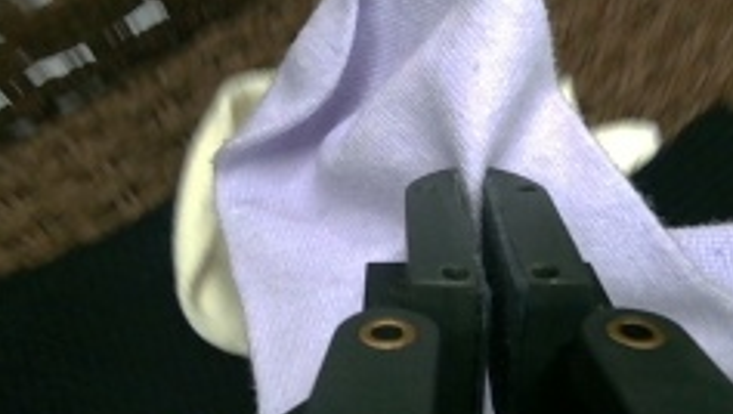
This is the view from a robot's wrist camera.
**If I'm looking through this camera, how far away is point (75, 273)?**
17.5 cm from the camera.

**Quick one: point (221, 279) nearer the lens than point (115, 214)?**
Yes.

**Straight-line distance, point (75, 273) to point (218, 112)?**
Estimated: 5.5 cm.

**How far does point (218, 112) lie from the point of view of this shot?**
Approximately 16.8 cm.

